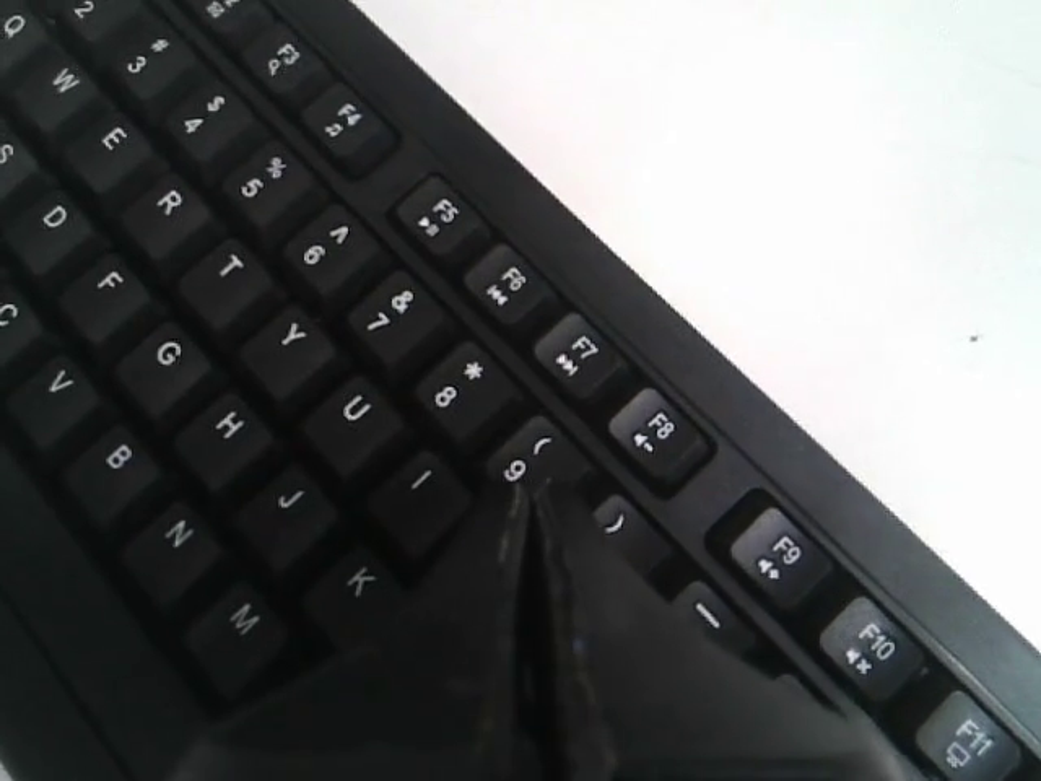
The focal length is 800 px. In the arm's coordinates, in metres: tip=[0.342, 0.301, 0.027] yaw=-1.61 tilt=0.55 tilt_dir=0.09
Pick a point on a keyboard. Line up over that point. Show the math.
Keyboard: at (301, 316)
Going straight down, the gripper lands at: (534, 574)
Gap right in the image ≈ -0.044 m
Gap up in the image ≈ 0.046 m
Image right, in the arm's axes = (cos(yaw), sin(yaw)) = (cos(-1.61), sin(-1.61)) = (-0.039, -0.999)
Image up, in the arm's axes = (-sin(yaw), cos(yaw)) = (0.999, -0.039)
Move = gap right × image right + gap up × image up = -0.044 × (-0.039, -0.999) + 0.046 × (0.999, -0.039) = (0.048, 0.042) m
New position = tip + move = (0.342, 0.301) + (0.048, 0.042) = (0.390, 0.343) m
Length of the move = √(0.048² + 0.042²) = 0.064 m
Lined up already (within 0.02 m)? 0.064 ≥ 0.02, so no
